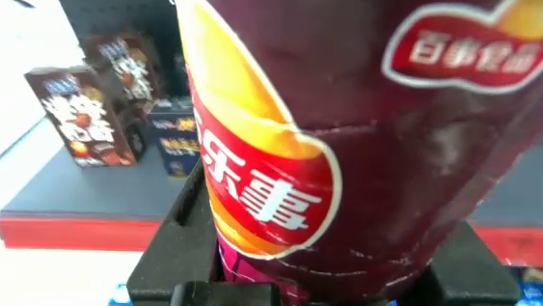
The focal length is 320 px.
I'd like the distance from the camera to the surface at (x=503, y=298). (in centimeters) No need to be exact.
=> 7 cm
Give me the depth of the dark red chips can located at (x=355, y=116). (in centimeters) No need to be exact.
=> 4 cm
Tell me whether the surface at (x=113, y=153) is closer to the camera than the surface at (x=472, y=299). (yes/no)
=> no
distance from camera to the surface at (x=536, y=214)? (in centimeters) No need to be exact.
=> 33 cm
How far away does the surface at (x=282, y=102) sit from the point where this was shot? (in centimeters) No need to be exact.
=> 4 cm
Give an estimate of the distance between the surface at (x=472, y=299) and the dark red chips can located at (x=355, y=116). (in centimeters) No need to be exact.
=> 6 cm
How far is the surface at (x=503, y=298) to the surface at (x=234, y=121)? (in centimeters) No need to be exact.
=> 7 cm
Estimate how far from the lens the surface at (x=459, y=59) is. (in centimeters) No need to be exact.
=> 4 cm
